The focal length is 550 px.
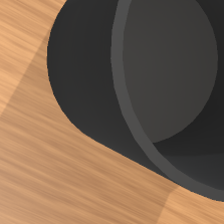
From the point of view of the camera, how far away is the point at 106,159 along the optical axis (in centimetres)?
24.2

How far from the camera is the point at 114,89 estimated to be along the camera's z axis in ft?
0.443

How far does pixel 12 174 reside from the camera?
23.2cm

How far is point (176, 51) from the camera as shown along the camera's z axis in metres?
0.243

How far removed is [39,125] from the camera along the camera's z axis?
0.766ft
